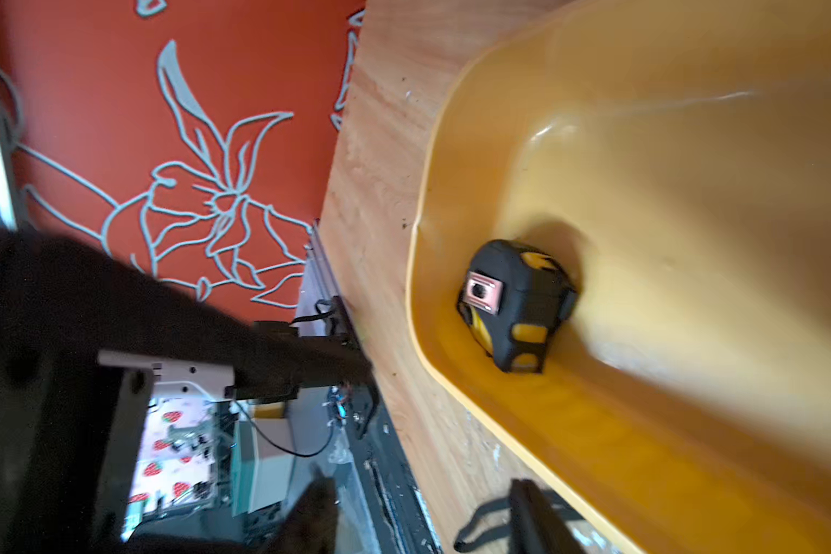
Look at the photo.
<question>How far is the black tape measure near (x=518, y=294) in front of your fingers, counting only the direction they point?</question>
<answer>0.108 meters.</answer>
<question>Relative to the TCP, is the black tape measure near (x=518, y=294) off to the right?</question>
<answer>Yes.</answer>
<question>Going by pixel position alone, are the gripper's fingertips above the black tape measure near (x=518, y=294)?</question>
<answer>No.</answer>
